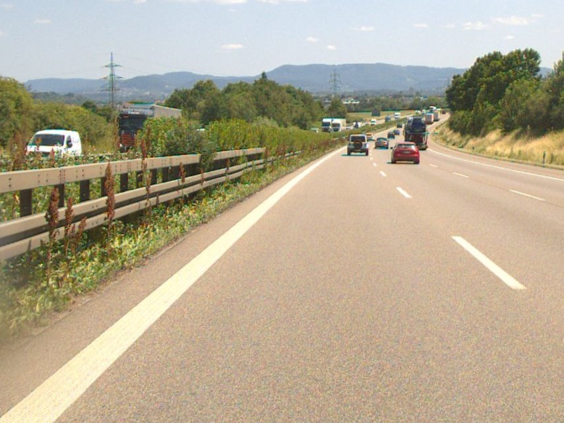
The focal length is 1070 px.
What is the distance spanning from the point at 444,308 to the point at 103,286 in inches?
140

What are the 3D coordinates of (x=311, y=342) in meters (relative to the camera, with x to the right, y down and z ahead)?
(0.22, 0.95, 8.21)

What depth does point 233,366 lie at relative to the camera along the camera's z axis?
7394 mm

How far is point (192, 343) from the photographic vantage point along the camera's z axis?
829cm

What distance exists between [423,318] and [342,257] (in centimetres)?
489

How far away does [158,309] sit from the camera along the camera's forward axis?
9813mm

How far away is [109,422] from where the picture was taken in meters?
5.95

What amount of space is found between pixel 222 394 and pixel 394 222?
1406 centimetres

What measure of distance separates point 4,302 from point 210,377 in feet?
8.54

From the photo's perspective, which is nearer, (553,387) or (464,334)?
(553,387)

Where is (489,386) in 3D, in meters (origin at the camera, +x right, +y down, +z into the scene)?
(1.32, 1.06, 6.79)

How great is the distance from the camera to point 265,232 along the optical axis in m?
17.9

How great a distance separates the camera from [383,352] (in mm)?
7880

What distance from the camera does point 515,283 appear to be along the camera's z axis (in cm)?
1170

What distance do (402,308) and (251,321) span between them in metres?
1.56

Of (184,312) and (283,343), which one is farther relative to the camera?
(184,312)

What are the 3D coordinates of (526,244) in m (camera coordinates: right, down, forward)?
(3.73, 0.49, 16.11)

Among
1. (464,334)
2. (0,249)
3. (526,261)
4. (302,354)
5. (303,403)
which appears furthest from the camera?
(526,261)

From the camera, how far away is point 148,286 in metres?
11.3

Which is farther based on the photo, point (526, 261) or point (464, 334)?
point (526, 261)

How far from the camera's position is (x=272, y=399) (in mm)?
6509

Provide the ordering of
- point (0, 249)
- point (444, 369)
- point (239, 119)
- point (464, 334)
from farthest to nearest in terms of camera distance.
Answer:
point (239, 119) → point (0, 249) → point (464, 334) → point (444, 369)

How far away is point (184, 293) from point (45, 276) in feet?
4.59
